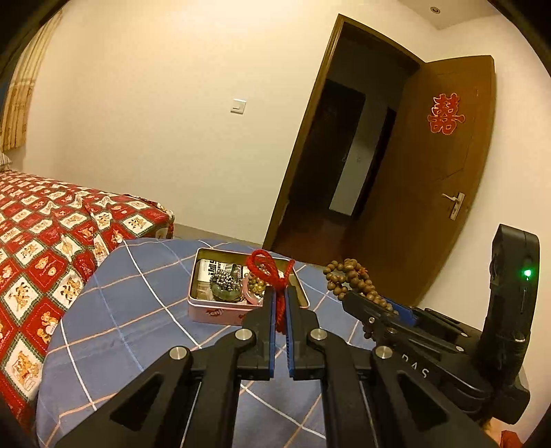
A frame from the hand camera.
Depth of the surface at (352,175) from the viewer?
Somewhere near 308.4 cm.
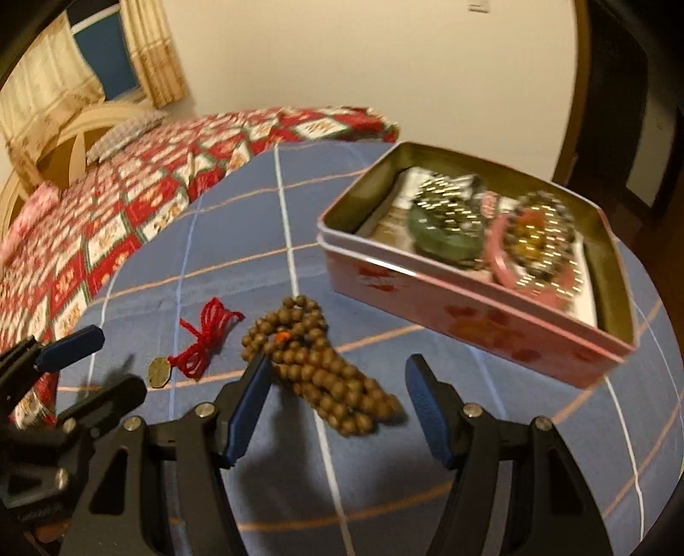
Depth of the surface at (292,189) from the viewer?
Somewhere near 23.9 cm.
